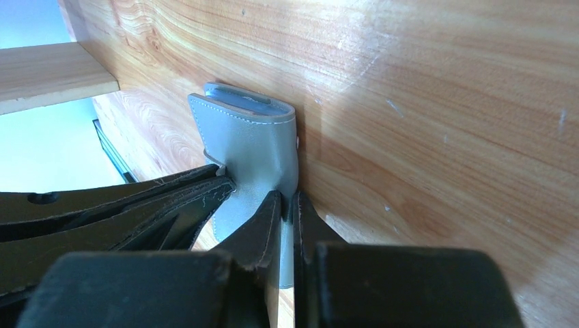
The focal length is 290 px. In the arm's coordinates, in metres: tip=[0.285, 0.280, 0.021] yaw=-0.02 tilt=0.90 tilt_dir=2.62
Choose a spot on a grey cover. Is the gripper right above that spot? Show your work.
Grey cover: at (246, 121)
Going straight down, the gripper lands at: (291, 189)
Gap right in the picture ≈ -0.006 m
Gap up in the picture ≈ 0.042 m
Picture right, in the arm's axes = (cos(yaw), sin(yaw)) = (cos(-0.02), sin(-0.02)) = (1.000, -0.020)
Picture up, in the arm's axes = (-sin(yaw), cos(yaw)) = (0.020, 1.000)
Move = gap right × picture right + gap up × picture up = -0.006 × (1.000, -0.020) + 0.042 × (0.020, 1.000) = (-0.005, 0.042) m
Target = tip + move = (0.285, 0.280) + (-0.005, 0.042) = (0.280, 0.322) m
Length of the move = √((-0.005)² + 0.042²) = 0.042 m
Lined up (within 0.02 m)? 0.042 ≥ 0.02, so no
